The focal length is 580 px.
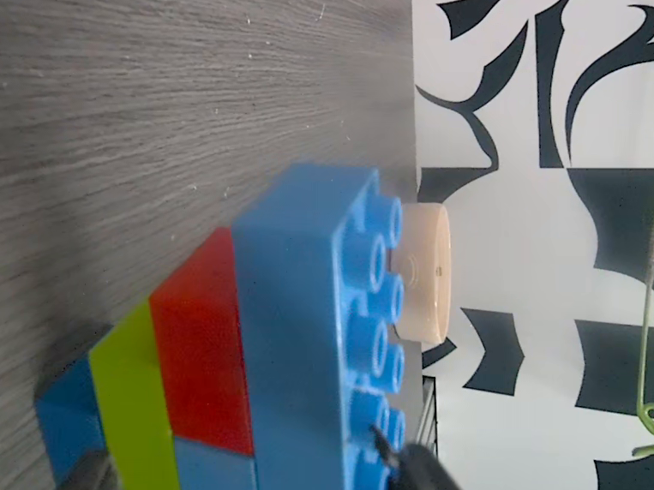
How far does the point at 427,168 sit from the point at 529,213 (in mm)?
123

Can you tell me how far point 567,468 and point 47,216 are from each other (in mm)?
750

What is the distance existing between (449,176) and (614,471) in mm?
355

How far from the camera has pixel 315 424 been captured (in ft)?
0.357

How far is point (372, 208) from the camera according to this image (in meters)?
0.113

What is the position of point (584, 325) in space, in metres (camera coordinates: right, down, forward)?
(0.281, 0.077, 0.717)

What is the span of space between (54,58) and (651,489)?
0.786 m

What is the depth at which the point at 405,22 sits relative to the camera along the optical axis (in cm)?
60.6

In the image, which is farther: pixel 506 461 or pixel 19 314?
pixel 506 461

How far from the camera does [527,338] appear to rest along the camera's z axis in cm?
74.0

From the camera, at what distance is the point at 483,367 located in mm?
764

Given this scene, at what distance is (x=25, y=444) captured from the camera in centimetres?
13.5

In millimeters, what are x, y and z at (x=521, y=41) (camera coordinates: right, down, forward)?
(218, -221, 672)

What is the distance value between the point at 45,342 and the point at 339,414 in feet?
0.255

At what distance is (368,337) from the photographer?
10.6 centimetres

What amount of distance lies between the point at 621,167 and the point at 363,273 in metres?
0.652

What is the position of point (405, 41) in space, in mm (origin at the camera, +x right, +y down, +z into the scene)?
(80, -205, 608)

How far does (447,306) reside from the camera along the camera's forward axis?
612 millimetres

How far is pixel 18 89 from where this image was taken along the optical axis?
12.2 cm
